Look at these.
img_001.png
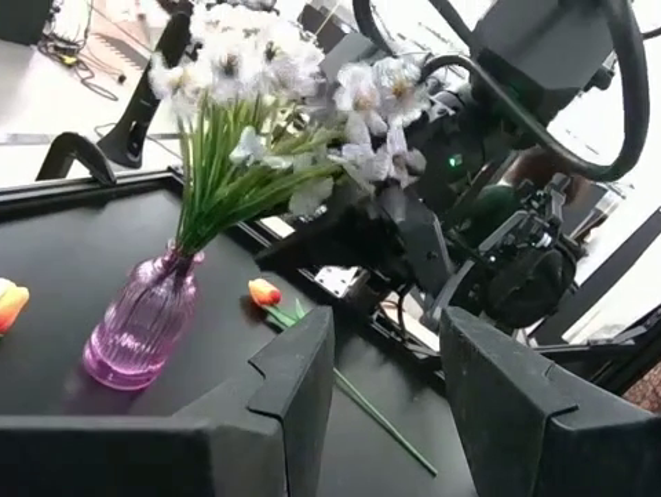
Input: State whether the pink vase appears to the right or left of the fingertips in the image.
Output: Left.
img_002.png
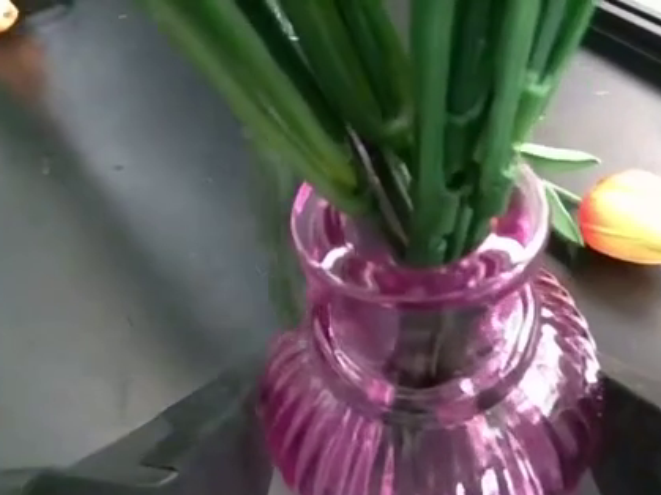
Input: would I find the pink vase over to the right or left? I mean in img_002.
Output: Right.
